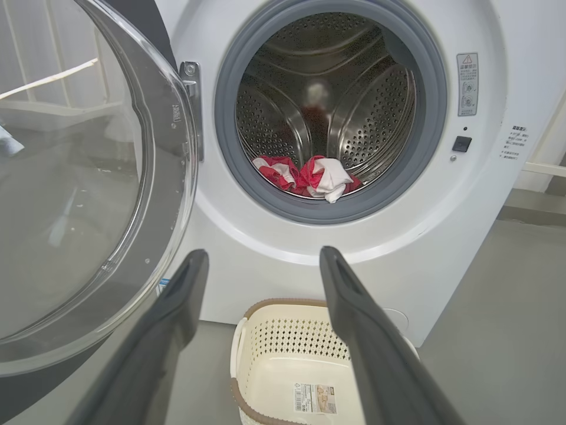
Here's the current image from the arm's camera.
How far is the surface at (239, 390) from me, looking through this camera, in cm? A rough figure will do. 40
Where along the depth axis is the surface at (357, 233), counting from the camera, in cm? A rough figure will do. 52
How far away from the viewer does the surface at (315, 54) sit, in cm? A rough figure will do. 69
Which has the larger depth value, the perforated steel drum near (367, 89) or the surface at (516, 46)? perforated steel drum near (367, 89)
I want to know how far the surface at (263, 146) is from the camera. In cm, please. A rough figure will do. 83
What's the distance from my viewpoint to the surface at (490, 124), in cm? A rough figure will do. 42
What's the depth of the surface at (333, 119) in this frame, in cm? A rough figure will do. 77
